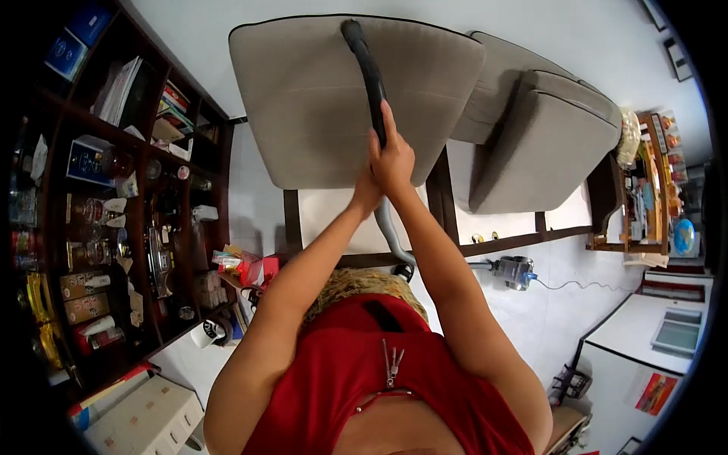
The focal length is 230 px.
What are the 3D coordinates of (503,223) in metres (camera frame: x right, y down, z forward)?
(0.828, 0.050, 1.216)

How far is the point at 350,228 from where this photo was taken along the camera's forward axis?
1.459 ft

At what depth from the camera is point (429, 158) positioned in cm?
92.0

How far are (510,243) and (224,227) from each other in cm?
180.4

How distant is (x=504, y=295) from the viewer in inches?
58.38

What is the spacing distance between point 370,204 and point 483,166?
3.000ft

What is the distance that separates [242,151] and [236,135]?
12.7cm

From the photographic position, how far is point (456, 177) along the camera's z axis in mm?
1227

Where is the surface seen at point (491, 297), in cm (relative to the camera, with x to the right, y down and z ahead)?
(96.9, 62.6, 151.3)

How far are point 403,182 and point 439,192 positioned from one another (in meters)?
0.846

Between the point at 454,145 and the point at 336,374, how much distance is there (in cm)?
129.3

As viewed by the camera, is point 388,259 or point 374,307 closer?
point 374,307

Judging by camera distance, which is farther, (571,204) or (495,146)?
(571,204)

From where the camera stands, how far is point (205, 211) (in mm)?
998

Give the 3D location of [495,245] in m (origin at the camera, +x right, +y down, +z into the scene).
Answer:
(0.793, 0.185, 1.246)

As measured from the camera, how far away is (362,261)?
1.429 meters

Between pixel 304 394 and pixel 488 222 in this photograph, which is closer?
pixel 304 394

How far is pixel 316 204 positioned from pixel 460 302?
38.49 inches

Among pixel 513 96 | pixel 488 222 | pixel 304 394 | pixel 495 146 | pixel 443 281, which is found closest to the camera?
pixel 304 394

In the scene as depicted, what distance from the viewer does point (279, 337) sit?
279 mm

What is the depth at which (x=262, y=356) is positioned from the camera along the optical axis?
0.230m

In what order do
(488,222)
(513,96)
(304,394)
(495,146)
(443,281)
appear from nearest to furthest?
(304,394), (443,281), (513,96), (495,146), (488,222)

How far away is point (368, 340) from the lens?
312 mm
